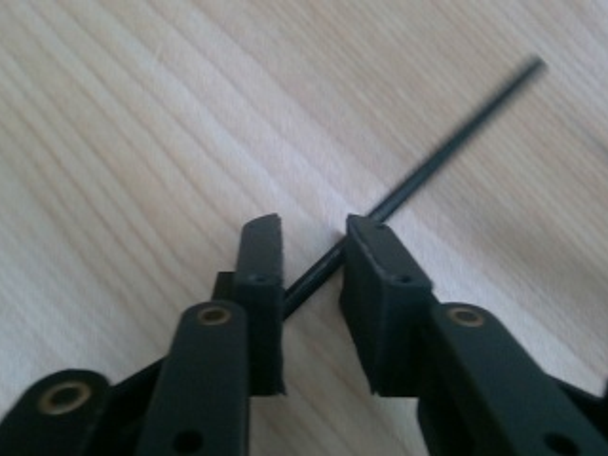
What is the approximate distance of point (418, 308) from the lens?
2.89 inches

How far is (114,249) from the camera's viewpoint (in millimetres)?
111

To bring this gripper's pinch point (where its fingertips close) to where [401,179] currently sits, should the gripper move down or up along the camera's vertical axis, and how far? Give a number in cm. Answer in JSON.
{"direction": "up", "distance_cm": 2.0}

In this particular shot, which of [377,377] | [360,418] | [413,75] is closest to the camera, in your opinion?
[377,377]

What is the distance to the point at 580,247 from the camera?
0.388ft

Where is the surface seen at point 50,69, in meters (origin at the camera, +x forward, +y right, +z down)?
(0.122, -0.078, -0.049)

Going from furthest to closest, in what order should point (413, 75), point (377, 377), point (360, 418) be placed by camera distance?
point (413, 75), point (360, 418), point (377, 377)

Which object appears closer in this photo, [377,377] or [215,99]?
[377,377]

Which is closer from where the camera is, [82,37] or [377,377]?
[377,377]

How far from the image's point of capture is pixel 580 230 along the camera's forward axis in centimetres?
11.9

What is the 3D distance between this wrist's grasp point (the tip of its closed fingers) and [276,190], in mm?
20

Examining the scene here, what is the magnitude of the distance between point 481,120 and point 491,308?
0.179 feet

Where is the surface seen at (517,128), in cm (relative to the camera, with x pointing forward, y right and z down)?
(12.5, 6.3, -2.9)

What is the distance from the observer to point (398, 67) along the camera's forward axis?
0.13m

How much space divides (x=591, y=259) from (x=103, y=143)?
5.58 inches

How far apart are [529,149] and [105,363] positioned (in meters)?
0.13

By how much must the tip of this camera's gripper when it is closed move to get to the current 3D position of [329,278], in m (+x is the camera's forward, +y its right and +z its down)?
(0.000, 0.006, 0.007)

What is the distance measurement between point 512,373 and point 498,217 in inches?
2.73

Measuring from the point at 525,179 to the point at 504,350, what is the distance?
0.07 m

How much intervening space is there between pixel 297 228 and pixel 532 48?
9.2 centimetres

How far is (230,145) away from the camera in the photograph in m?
0.12

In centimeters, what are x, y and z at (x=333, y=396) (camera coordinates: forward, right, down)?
(10.7, 0.7, 4.3)

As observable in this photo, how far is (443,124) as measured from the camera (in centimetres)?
12.4

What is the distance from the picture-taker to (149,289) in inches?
4.31

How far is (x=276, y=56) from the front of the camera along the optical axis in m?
0.13

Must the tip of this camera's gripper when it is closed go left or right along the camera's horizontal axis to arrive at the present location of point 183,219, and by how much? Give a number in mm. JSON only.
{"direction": "left", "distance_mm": 35}
